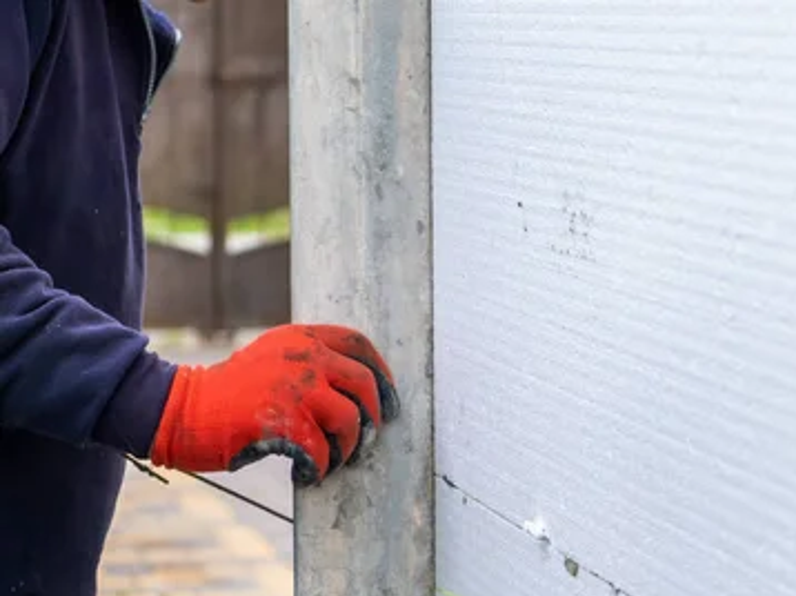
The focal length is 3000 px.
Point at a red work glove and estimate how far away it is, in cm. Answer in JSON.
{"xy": [279, 403], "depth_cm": 188.5}
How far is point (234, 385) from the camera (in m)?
1.894
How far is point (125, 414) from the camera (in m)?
1.893
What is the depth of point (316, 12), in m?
1.887
